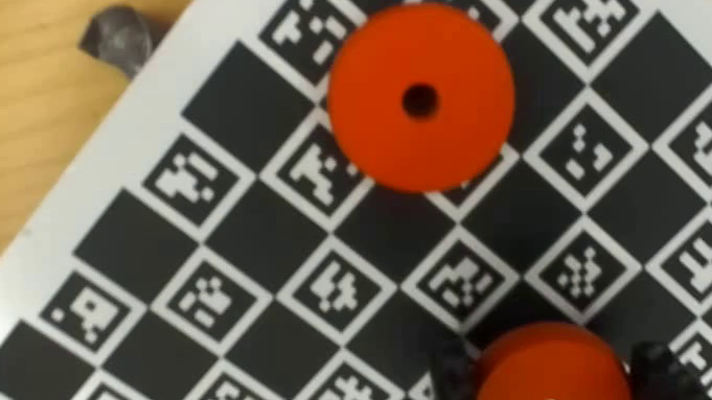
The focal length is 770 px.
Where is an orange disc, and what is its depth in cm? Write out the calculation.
Pixel: (389, 99)
Edge pixels: (405, 191), (437, 3)
Size in pixels = √((437 - 405)² + (191 - 3)²) = 191 px
Physical size ≈ 3.6 cm
Depth = focal length × physical size / size in pixels = 770 × 3.6 / 191 = 14.5 cm
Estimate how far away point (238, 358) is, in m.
0.179
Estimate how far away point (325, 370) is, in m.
0.181
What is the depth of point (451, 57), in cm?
14.6
